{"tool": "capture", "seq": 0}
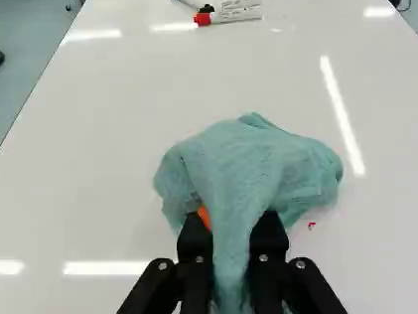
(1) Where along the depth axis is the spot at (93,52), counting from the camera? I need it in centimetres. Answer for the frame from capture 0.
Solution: 42.2 cm
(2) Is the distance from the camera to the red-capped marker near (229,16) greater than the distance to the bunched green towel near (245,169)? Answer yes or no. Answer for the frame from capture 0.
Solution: yes
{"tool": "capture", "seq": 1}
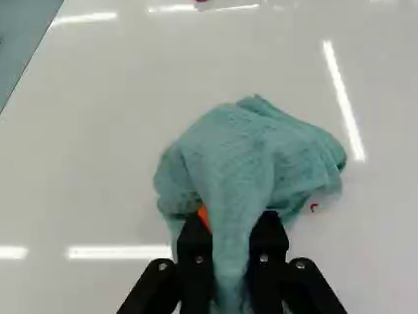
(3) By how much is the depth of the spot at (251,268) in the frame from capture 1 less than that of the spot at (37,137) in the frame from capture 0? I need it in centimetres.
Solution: 19.9 cm
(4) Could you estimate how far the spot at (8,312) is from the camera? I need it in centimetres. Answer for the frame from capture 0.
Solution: 20.5 cm
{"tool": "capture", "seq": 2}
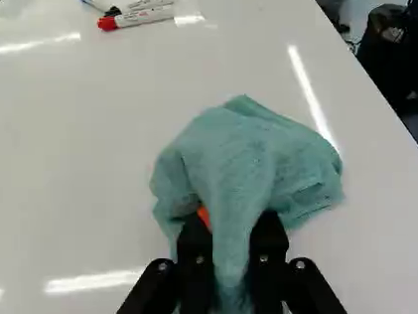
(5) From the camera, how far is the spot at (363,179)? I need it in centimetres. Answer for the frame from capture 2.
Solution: 21.3 cm
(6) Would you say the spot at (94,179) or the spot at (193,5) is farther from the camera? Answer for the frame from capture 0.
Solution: the spot at (193,5)
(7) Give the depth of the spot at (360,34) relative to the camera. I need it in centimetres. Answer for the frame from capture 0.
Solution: 36.5 cm
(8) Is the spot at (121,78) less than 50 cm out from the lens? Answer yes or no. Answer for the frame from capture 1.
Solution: yes
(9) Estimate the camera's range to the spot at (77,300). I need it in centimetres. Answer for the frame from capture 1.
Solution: 19.3 cm
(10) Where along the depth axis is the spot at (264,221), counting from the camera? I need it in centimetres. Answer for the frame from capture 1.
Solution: 14.3 cm
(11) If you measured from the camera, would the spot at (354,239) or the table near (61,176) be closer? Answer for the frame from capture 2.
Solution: the spot at (354,239)
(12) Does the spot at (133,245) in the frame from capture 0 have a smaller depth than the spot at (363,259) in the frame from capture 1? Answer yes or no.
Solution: no
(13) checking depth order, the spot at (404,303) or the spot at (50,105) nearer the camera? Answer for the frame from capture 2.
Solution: the spot at (404,303)
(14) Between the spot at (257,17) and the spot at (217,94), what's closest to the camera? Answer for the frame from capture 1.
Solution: the spot at (217,94)
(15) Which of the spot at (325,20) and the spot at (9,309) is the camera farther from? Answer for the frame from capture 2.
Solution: the spot at (325,20)
